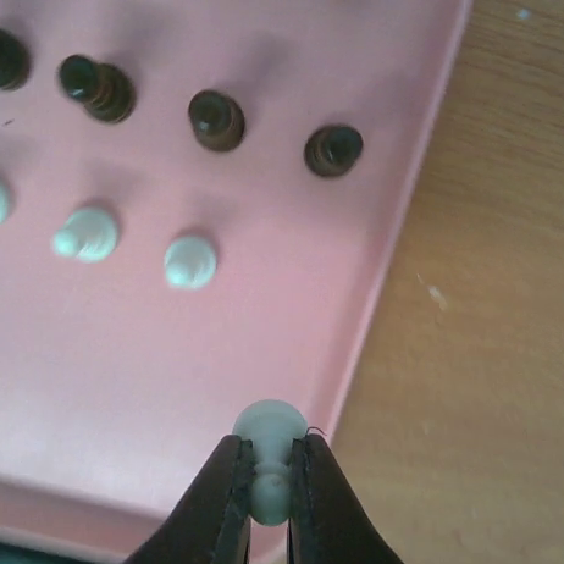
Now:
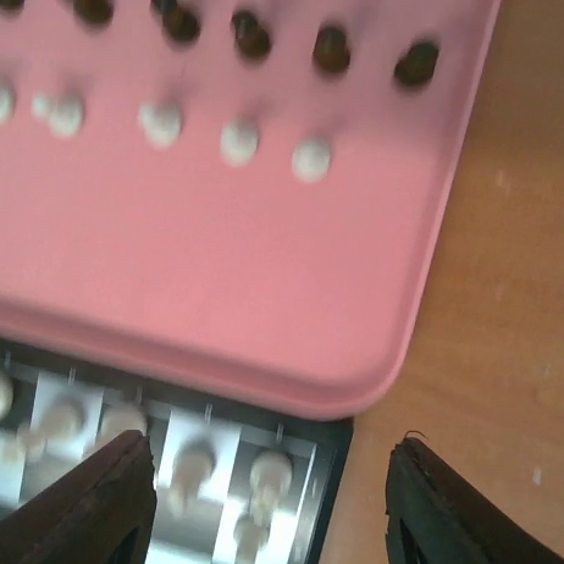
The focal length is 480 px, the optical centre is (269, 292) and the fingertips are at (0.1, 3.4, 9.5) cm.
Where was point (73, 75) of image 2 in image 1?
out of view
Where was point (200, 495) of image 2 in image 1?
out of view
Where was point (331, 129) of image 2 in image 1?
[219, 220]
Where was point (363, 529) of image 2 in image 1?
out of view
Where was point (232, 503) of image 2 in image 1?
out of view
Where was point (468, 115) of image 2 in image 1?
[404, 205]
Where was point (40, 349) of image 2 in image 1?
out of view
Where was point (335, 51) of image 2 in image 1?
[215, 136]
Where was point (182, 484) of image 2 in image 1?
out of view
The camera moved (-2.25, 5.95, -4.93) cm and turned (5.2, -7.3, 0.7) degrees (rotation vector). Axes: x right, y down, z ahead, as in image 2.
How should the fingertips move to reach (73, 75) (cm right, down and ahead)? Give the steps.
Same point in image 1: out of view, so can't triangulate
Depth by eye ≈ 21.0 cm
Right of the camera ≈ -8.7 cm
Down from the camera ≈ -9.6 cm
From the fingertips = (right, down, depth) - fingertips = (-8.7, -9.6, 21.0) - (0.1, 3.4, 9.5) = (-8.8, -13.0, 11.5) cm
Would closing now pinch that exact spot? no
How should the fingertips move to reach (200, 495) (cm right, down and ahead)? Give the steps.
Same point in image 1: out of view, so can't triangulate
Depth by eye ≈ 21.0 cm
Right of the camera = (x - centre x) × depth / focal length = (200 - 269) × 21.0 / 480 = -3.0 cm
Down from the camera = (y - centre y) × depth / focal length = (495 - 292) × 21.0 / 480 = 8.9 cm
From the fingertips = (right, down, depth) - fingertips = (-3.0, 8.9, 21.0) - (0.1, 3.4, 9.5) = (-3.1, 5.5, 11.5) cm
Would closing now pinch that exact spot? no
